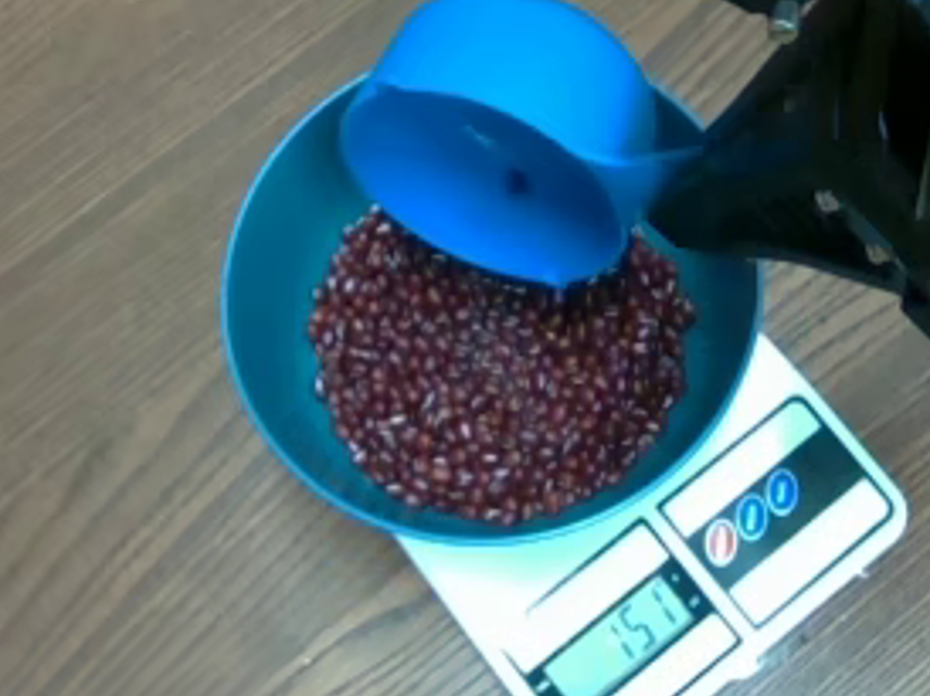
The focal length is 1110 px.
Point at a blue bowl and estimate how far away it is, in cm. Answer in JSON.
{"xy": [303, 202], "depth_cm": 37.4}
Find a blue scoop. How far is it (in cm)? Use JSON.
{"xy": [507, 151], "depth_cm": 29.4}
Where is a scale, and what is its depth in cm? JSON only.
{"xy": [626, 612], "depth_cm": 38.8}
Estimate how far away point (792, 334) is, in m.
0.435
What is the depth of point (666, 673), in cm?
38.2
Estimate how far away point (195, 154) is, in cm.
48.1
